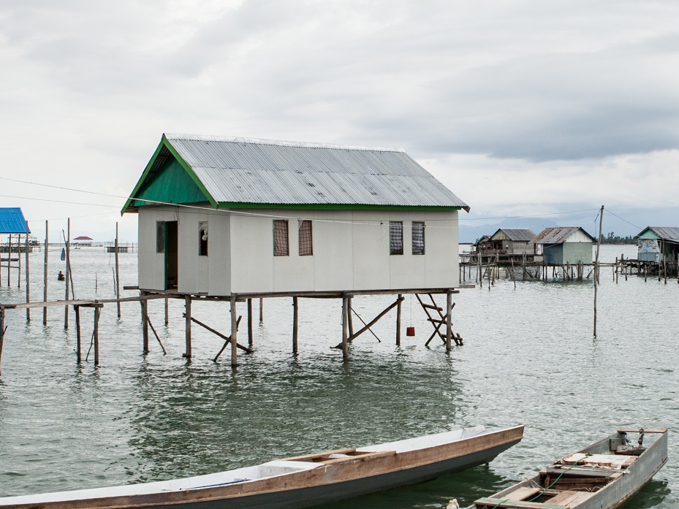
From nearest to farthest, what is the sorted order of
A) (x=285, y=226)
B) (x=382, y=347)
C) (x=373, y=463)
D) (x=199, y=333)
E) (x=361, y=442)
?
(x=373, y=463) < (x=361, y=442) < (x=285, y=226) < (x=382, y=347) < (x=199, y=333)

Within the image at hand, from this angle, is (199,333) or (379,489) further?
(199,333)

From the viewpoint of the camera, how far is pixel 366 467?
1547cm

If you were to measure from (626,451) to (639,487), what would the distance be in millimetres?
1561

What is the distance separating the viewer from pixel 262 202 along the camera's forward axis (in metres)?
28.4

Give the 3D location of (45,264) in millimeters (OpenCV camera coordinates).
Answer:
(-14336, 558, 45183)

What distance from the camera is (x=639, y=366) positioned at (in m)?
31.9

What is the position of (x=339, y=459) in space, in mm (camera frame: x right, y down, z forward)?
(24, 3684, 15471)

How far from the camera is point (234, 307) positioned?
29895mm

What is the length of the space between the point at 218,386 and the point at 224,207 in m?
5.81

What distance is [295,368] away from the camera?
106 ft

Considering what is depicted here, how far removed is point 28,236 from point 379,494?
61363 mm

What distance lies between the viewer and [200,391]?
27.8 m

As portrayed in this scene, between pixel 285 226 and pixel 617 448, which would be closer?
pixel 617 448

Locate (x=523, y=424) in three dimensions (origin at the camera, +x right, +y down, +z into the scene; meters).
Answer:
(4.65, 4.31, 21.22)

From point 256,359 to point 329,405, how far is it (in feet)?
32.0

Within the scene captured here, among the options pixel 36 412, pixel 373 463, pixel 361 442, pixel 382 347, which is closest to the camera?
pixel 373 463

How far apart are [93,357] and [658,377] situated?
2217 cm

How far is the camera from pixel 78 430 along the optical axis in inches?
878

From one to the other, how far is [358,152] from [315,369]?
28.2 feet

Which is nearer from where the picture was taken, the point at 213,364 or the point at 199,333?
the point at 213,364

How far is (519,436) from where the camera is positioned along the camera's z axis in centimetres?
1807

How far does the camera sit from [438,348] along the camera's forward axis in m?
38.2
